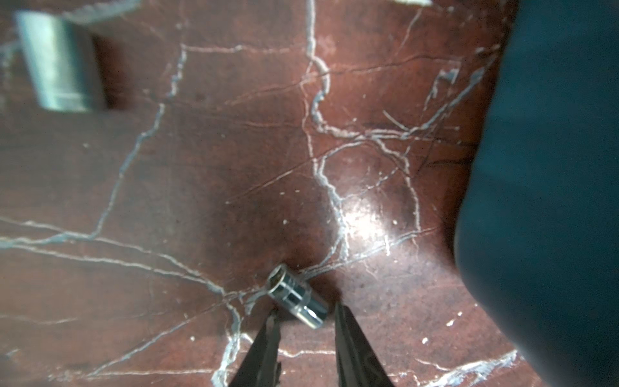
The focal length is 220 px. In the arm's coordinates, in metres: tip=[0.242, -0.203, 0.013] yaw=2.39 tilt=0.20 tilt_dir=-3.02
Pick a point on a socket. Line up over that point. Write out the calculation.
Socket: pixel (296, 299)
Where the gripper would land: (309, 315)
Error right in the picture ≈ -0.006 m
Error up in the picture ≈ 0.014 m
Picture right, in the arm's axes = (cos(yaw), sin(yaw)) = (cos(2.39), sin(2.39)) = (-0.731, 0.683)
Picture up, in the arm's axes = (-sin(yaw), cos(yaw)) = (-0.683, -0.731)
Move = error right × picture right + error up × picture up = -0.006 × (-0.731, 0.683) + 0.014 × (-0.683, -0.731) = (-0.005, -0.014) m
Goal = tip + move = (0.242, -0.203) + (-0.005, -0.014) = (0.237, -0.217) m
Distance to move = √((-0.005)² + (-0.014)²) = 0.015 m
Lined up before the move (within 0.02 m)? 0.015 < 0.02, so yes
